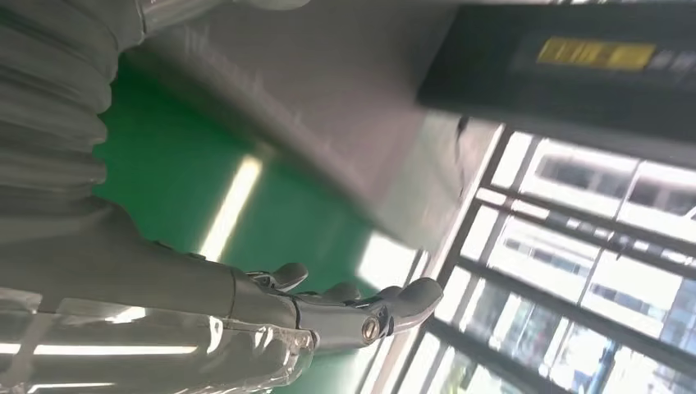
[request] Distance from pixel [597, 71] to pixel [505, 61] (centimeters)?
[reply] 9.3
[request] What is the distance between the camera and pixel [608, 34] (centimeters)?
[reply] 35.1
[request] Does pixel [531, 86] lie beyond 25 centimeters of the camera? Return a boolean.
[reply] True
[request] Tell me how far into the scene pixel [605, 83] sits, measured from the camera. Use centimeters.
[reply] 34.0
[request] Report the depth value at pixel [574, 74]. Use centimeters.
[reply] 35.8
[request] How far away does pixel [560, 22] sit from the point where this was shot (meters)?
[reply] 0.382
